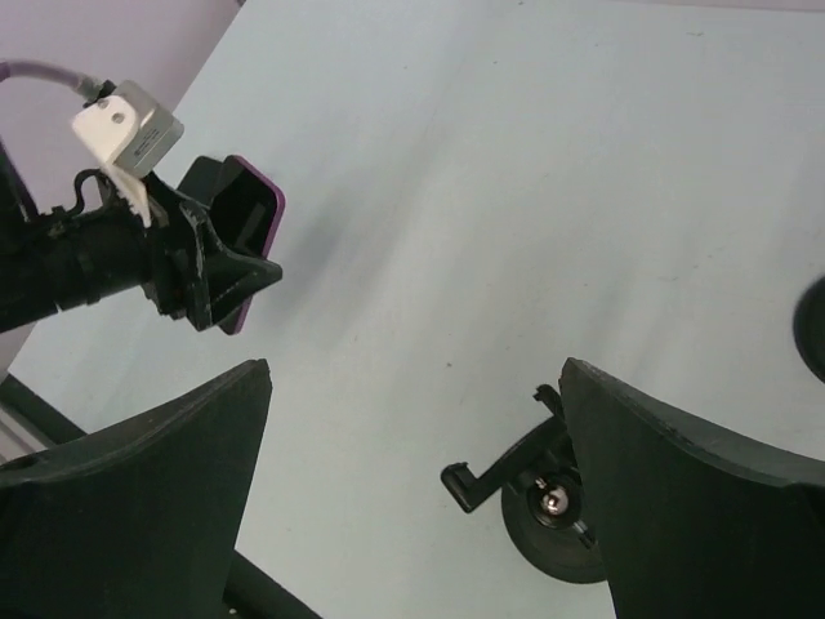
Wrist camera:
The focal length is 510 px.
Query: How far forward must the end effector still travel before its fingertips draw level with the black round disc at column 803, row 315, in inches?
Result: 6.3 in
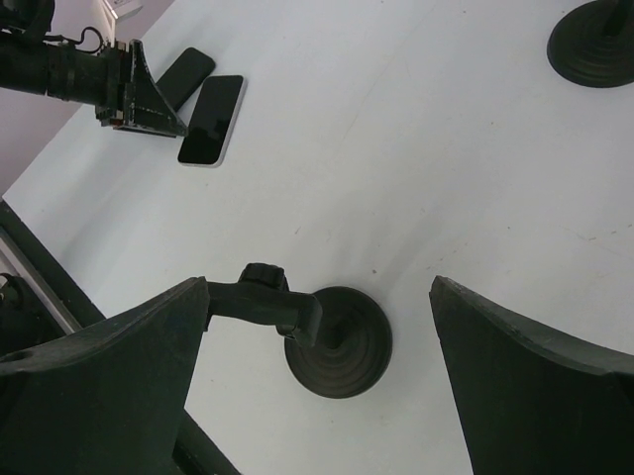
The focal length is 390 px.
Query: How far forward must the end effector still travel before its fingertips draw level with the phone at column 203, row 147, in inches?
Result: 14.2 in
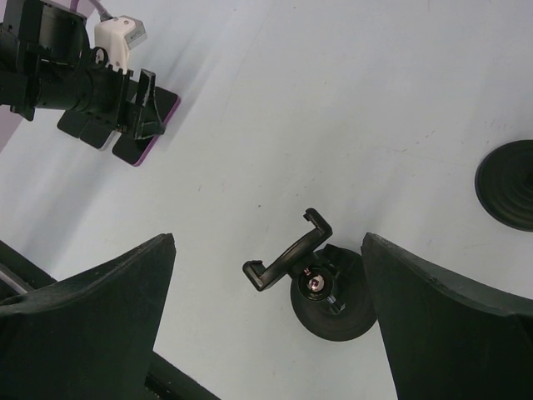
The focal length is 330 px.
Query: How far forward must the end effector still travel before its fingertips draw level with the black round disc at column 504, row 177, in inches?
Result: 7.1 in
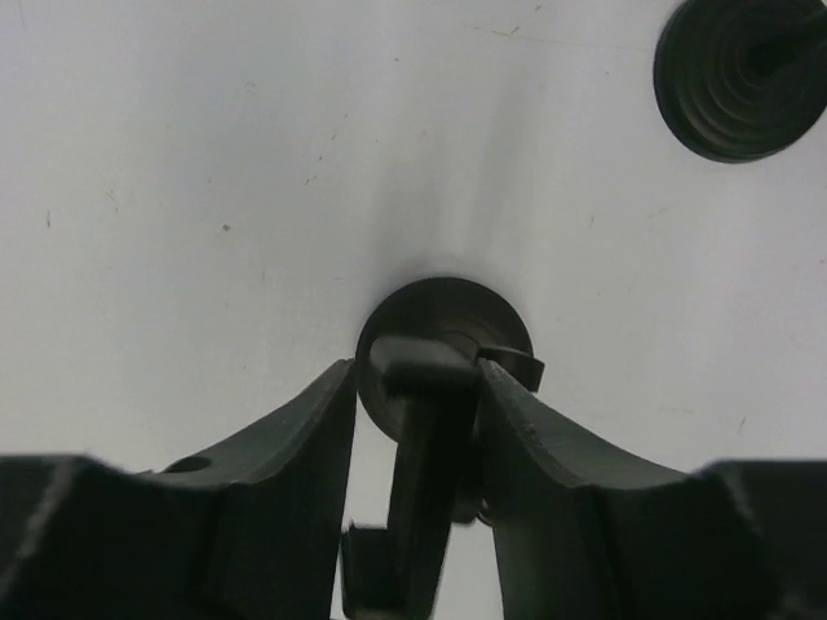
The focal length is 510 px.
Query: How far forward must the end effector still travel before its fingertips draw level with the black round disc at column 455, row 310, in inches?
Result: 4.5 in
